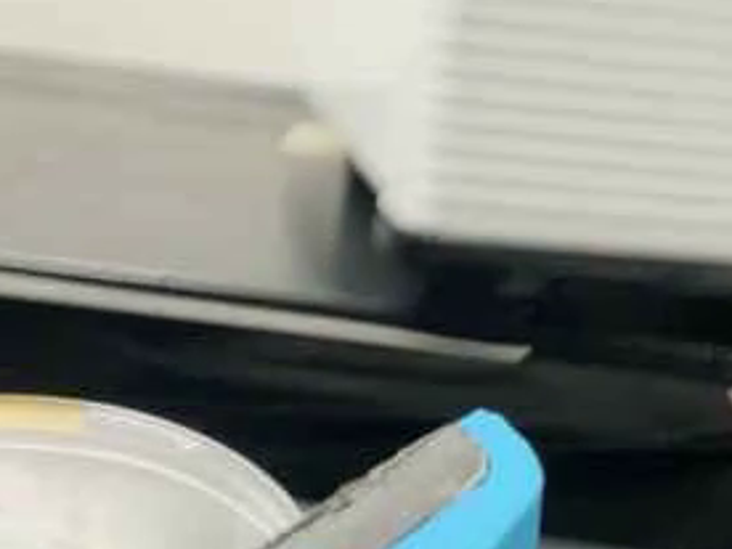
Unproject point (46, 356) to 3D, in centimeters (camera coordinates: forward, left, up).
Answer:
(78.9, 21.1, -5.4)

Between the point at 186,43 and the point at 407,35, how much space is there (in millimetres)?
742

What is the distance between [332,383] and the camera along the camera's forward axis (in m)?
0.796

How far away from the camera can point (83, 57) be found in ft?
3.405

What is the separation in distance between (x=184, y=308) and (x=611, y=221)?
159mm

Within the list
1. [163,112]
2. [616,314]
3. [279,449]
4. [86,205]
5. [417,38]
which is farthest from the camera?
[163,112]

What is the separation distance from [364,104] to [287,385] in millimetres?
361

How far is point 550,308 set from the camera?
43.4cm

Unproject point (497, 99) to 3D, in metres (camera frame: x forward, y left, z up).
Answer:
(0.340, -0.037, 0.049)

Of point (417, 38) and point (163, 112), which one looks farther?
point (163, 112)

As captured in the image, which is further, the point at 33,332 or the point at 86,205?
the point at 33,332

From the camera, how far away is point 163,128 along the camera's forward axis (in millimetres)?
734

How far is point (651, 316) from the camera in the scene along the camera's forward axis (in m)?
0.433

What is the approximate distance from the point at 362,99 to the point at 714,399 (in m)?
0.465

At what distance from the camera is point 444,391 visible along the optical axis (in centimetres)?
80.6

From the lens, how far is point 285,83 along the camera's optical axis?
3.312ft

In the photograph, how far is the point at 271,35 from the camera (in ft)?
3.454

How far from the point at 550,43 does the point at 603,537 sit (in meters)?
0.354

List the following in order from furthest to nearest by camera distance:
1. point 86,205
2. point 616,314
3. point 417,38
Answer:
point 86,205, point 616,314, point 417,38

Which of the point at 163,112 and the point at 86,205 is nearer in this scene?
the point at 86,205

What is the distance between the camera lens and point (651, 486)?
2.240 feet

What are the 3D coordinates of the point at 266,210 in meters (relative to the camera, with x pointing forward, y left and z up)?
(0.543, 0.045, 0.029)
